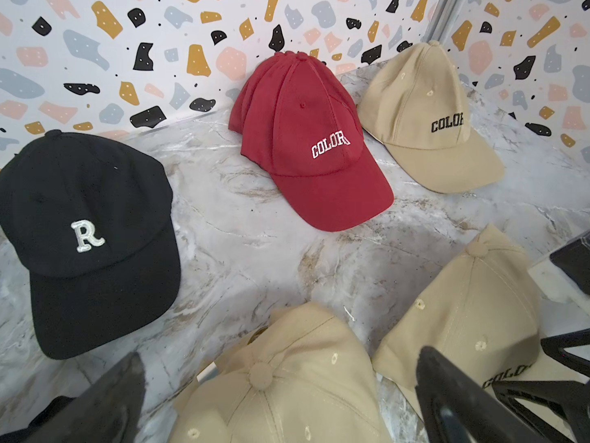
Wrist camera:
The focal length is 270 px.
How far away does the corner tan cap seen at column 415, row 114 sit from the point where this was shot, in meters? 0.437
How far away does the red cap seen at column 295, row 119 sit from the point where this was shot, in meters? 0.369
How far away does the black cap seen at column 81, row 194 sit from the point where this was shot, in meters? 0.290
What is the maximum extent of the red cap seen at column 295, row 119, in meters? 0.262
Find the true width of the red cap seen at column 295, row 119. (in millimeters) 167
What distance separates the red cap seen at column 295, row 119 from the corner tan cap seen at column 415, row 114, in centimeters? 20.9
